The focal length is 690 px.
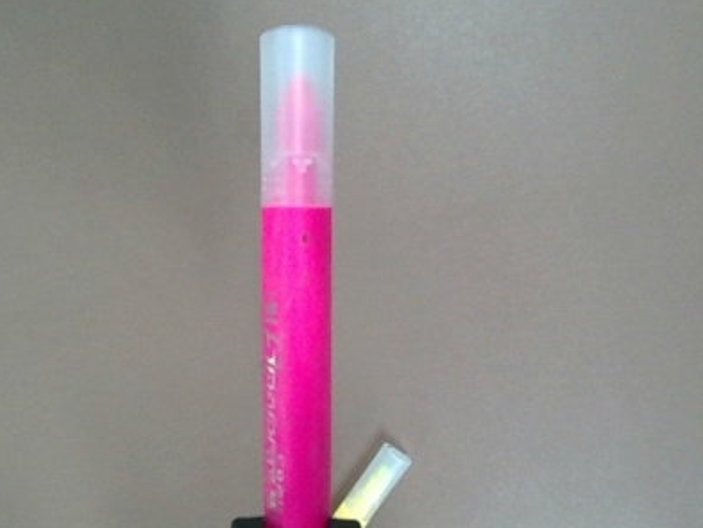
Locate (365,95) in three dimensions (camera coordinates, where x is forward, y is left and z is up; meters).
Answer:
(0.309, -0.006, 0.073)

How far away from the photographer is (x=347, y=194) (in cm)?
31.2

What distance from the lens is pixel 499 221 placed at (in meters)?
0.311

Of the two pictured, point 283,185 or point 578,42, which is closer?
point 283,185

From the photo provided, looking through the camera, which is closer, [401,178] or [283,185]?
[283,185]

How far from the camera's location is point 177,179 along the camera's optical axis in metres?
0.314

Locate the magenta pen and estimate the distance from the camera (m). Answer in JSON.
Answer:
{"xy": [297, 344], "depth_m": 0.136}

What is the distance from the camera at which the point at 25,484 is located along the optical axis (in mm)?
326

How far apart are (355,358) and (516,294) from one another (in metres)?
0.079

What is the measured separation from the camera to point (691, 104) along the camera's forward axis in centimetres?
30.5

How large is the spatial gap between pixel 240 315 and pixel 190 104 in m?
0.097

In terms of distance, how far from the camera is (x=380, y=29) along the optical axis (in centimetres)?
30.6

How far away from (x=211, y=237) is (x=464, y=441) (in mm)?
150

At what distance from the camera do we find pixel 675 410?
0.316 m

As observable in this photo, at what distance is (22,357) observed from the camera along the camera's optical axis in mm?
322

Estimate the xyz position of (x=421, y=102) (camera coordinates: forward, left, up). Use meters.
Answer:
(0.308, -0.030, 0.070)

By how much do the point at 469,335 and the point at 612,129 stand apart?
0.359 ft
